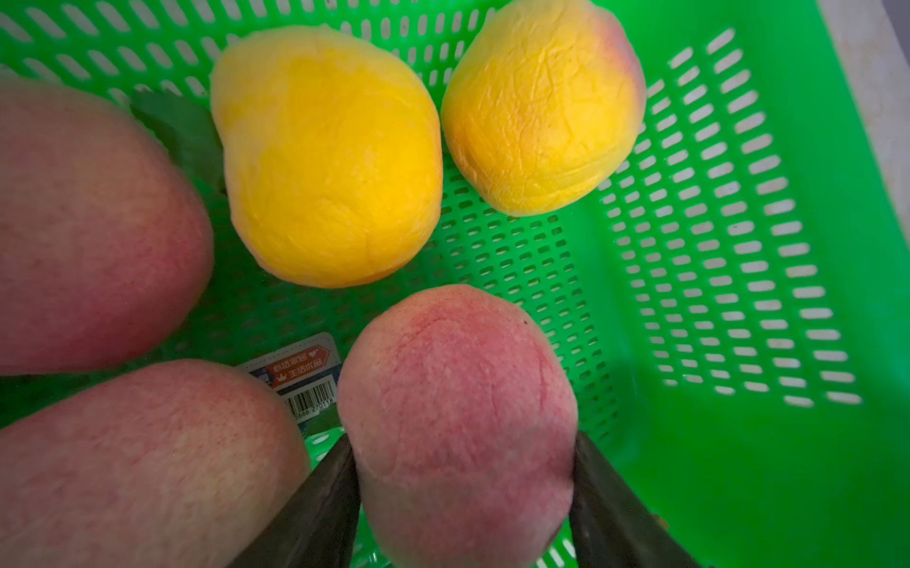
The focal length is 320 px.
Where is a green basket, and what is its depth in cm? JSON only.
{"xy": [712, 288], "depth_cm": 13.8}
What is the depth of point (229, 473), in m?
0.072
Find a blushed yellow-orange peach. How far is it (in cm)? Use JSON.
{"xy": [545, 95], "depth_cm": 10.0}
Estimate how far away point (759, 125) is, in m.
0.112
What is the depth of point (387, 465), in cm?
7.6
